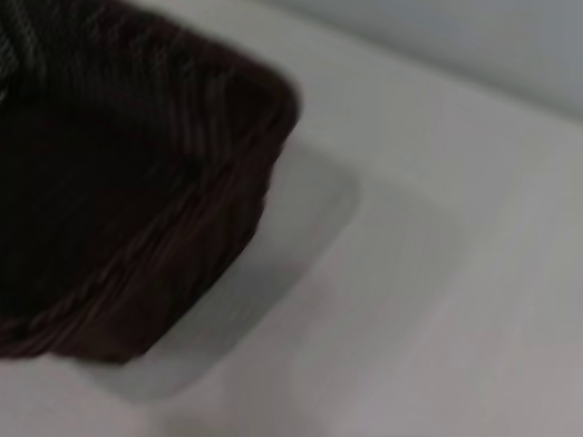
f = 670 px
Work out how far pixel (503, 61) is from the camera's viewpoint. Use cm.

Roughly 48.1 cm.

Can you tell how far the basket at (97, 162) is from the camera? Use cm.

44.5 cm or so.

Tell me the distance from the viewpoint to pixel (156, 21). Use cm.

Its depth is about 38.7 cm.

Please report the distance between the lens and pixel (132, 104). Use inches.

That's 17.3 in.

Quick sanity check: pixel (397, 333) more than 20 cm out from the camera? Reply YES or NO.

YES

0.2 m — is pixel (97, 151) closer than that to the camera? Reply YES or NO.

NO

